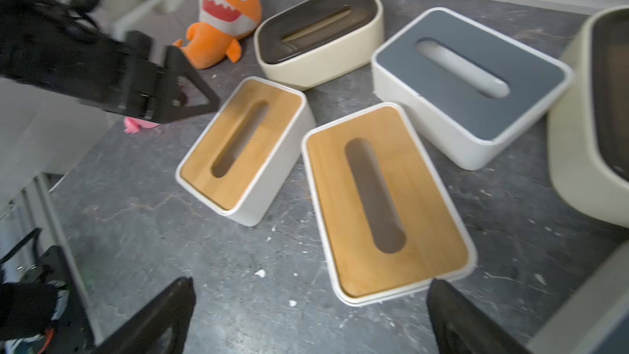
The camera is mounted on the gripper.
On which side of the wooden lid at (261, 148), left or right as the camera sees it, should a brace go so it doesn't tip when the gripper pulls it sideways? Answer in JSON.
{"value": "right"}
Which direction would be a mistaken instruction for sliding from the grey lid at (467, 103) over to the wooden lid at (261, 148) in this image, right or left? Answer in JSON.
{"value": "right"}
Which of the image's two halves, right or left, should you print if you want the grey lid at (467, 103) out of the print? Answer in JSON.
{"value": "left"}
